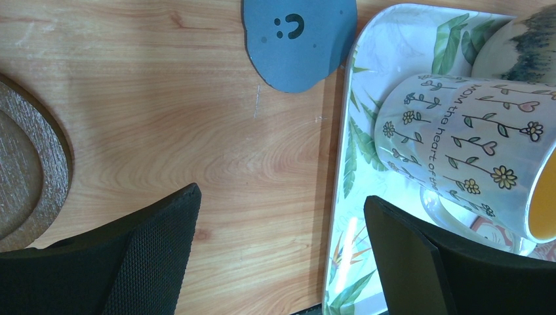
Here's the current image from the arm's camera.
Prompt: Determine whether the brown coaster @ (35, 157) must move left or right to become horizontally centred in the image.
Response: right

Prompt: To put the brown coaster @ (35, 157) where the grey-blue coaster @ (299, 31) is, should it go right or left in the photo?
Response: right

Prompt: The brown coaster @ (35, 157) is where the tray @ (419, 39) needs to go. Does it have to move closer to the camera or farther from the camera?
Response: closer

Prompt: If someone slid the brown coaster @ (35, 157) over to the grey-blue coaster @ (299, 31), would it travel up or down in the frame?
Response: up

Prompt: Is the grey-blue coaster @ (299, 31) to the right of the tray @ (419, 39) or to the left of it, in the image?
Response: left

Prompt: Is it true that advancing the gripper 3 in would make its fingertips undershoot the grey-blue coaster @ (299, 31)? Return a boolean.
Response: true

